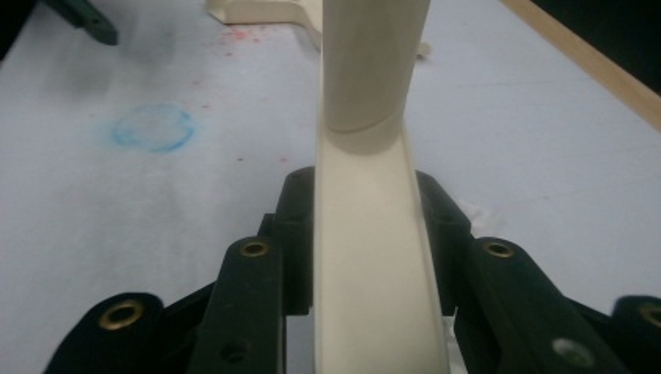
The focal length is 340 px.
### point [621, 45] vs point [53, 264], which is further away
point [621, 45]

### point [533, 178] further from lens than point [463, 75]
no

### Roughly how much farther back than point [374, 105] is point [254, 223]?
3.4 inches

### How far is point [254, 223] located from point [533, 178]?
7.3 inches

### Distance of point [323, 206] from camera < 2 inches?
no

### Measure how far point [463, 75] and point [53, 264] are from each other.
12.4 inches

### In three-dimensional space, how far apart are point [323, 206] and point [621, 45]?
63.2 inches

